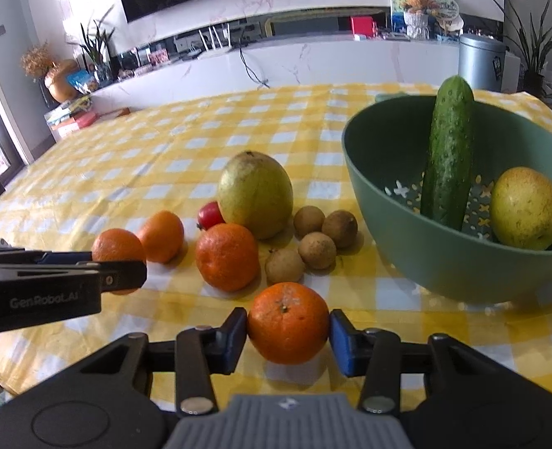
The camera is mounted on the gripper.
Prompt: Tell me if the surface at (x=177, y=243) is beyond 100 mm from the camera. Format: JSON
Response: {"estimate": true}

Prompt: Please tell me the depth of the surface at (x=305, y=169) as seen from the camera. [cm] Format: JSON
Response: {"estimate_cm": 32.1}

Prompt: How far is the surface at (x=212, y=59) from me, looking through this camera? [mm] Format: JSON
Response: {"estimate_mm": 1601}

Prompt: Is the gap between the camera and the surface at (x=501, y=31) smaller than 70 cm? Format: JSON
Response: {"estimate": false}

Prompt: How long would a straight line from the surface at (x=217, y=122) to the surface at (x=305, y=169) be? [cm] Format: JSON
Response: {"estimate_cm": 21.9}

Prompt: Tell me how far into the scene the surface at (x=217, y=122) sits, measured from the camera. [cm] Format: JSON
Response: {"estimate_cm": 46.8}

